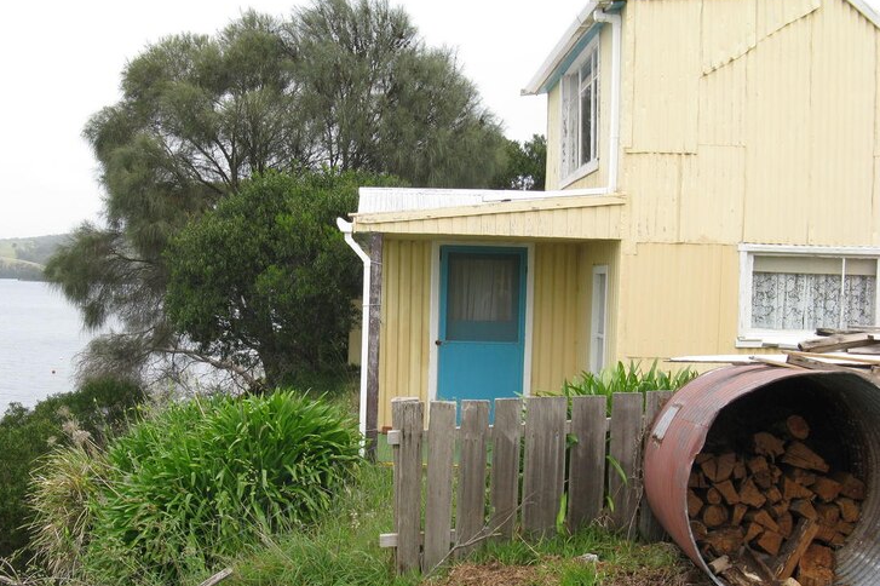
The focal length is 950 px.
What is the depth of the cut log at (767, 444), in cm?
541.4
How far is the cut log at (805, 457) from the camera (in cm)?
542.2
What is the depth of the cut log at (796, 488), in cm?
544.5
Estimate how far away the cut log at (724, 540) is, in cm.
530.1
